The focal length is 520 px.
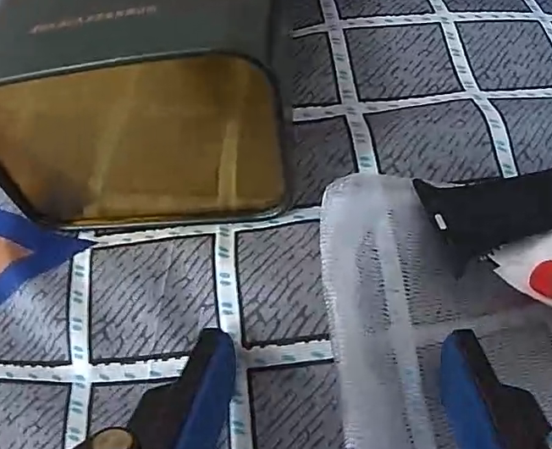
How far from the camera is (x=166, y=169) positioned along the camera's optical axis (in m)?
0.126

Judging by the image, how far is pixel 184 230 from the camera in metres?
0.145

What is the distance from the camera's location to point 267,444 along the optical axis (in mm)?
113

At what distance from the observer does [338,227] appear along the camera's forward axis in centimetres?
14.0

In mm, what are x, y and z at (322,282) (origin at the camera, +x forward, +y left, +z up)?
(133, -12, -15)

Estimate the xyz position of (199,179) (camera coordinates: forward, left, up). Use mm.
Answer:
(130, 19, 11)

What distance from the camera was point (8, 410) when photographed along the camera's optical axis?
0.397 feet

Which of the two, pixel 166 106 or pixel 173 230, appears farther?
pixel 173 230

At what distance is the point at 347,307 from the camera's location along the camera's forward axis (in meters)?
0.129

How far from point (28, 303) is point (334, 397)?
0.293 feet

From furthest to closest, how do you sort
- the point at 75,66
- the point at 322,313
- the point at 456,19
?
the point at 456,19 > the point at 322,313 > the point at 75,66

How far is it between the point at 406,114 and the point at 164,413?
116mm

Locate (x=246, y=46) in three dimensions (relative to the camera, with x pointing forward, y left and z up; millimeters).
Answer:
(95, 6, 34)

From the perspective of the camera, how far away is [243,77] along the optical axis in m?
0.098

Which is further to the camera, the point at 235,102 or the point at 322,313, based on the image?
the point at 322,313

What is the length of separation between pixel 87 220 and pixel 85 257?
0.011 metres

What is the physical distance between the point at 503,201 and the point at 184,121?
3.44 inches

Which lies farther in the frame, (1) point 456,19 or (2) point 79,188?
(1) point 456,19

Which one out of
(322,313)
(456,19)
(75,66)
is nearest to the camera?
(75,66)

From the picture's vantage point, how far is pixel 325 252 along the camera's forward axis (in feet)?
0.449

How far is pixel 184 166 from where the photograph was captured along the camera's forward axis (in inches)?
4.92

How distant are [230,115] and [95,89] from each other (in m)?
0.029

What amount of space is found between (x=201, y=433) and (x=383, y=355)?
51mm
